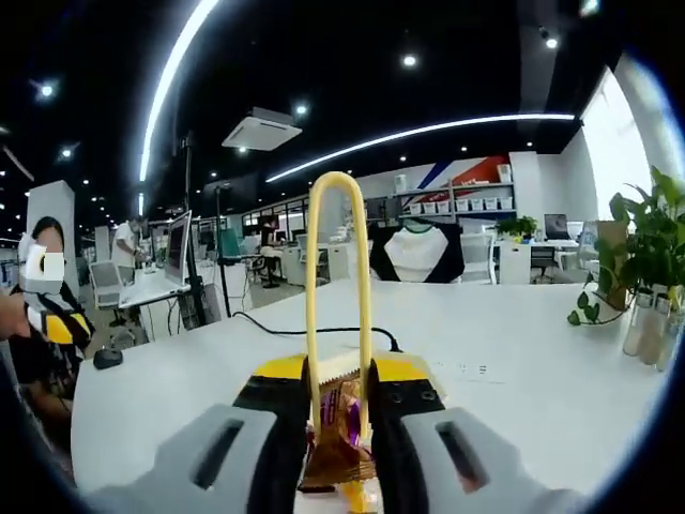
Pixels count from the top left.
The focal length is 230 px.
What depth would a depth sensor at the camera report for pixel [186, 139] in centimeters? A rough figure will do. 67 centimeters
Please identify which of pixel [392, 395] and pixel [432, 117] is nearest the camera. pixel [392, 395]
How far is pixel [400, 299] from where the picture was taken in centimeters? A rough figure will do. 74 centimeters
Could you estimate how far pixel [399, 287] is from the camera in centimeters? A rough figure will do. 90 centimeters
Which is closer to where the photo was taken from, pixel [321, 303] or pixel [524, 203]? pixel [321, 303]
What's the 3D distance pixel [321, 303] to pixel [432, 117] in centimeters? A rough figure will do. 369 centimeters
